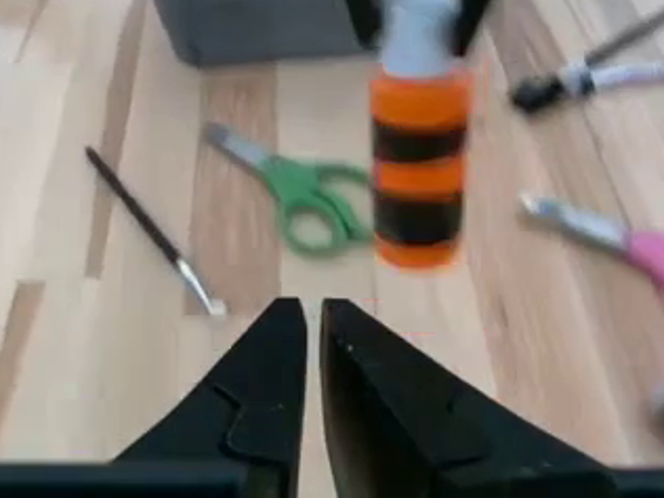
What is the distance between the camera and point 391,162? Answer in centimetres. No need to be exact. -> 24
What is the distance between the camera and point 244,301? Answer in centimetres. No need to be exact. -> 32
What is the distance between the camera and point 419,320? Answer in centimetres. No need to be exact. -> 31
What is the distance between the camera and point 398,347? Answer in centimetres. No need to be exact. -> 9
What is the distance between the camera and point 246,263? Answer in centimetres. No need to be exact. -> 33
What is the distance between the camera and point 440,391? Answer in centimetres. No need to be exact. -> 8
